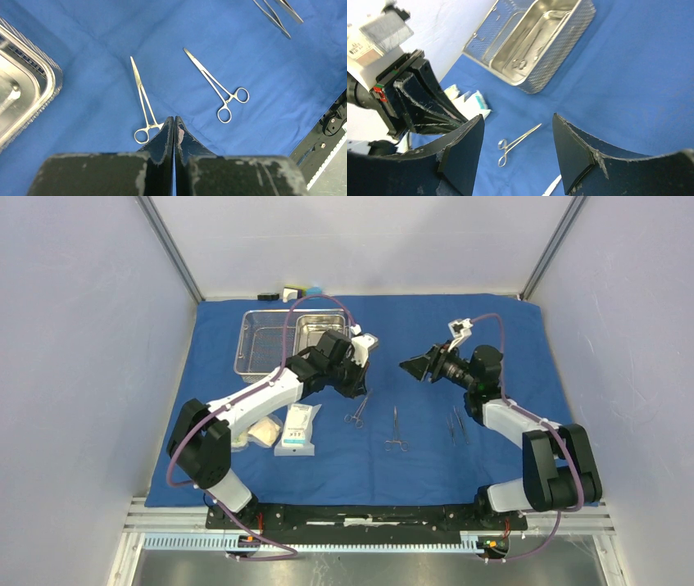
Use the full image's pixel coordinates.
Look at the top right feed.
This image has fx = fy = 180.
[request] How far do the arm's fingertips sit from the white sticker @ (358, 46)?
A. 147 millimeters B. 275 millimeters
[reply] A
